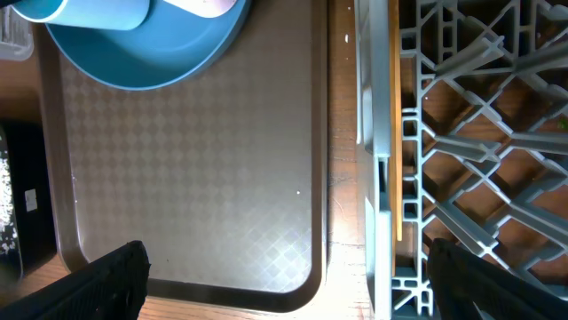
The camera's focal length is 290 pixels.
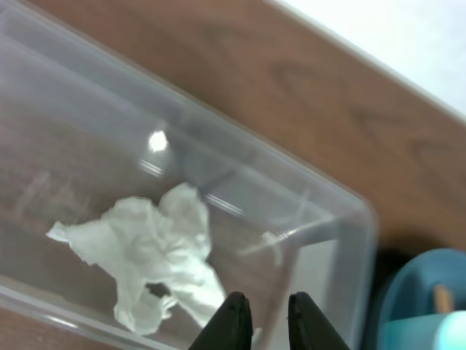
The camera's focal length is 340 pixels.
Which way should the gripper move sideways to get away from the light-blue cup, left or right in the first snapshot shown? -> right
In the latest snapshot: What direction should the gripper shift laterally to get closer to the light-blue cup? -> right
